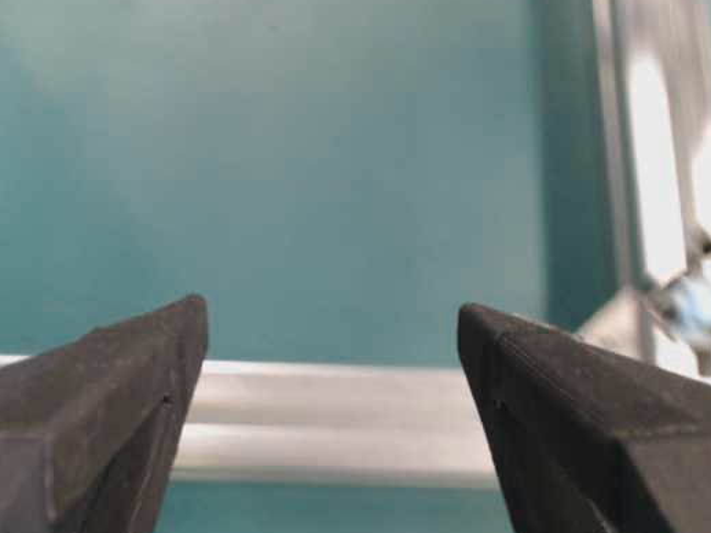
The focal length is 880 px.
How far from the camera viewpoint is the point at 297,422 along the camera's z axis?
248 millimetres

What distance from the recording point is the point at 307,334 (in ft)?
0.93

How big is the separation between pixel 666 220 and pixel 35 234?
0.20m

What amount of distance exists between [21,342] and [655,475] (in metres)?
0.22

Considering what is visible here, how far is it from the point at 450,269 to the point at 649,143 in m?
0.08

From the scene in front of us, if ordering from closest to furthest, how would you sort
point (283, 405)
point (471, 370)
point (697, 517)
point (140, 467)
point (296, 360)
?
point (697, 517) → point (140, 467) → point (471, 370) → point (283, 405) → point (296, 360)

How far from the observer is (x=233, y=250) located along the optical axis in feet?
0.95

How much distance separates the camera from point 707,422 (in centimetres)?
10.0

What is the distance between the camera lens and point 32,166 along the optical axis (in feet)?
0.97

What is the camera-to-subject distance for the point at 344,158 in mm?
308

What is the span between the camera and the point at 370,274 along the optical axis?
0.959ft

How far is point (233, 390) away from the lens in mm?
245

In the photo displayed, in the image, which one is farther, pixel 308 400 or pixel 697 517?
pixel 308 400

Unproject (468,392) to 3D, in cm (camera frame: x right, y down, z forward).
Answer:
(3.2, 3.6, 25.1)

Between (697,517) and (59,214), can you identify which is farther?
(59,214)

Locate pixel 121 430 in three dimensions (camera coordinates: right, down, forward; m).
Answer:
(-0.032, 0.022, 0.117)

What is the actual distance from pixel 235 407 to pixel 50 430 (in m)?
0.16

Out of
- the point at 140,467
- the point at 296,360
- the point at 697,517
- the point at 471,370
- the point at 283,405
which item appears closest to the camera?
the point at 697,517

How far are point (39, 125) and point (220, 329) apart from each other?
9.9 cm

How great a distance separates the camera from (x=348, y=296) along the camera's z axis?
289 mm

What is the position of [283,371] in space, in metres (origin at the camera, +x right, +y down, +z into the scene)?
(-0.020, 0.030, 0.247)

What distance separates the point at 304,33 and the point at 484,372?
20.6 cm

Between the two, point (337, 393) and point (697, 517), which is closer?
point (697, 517)
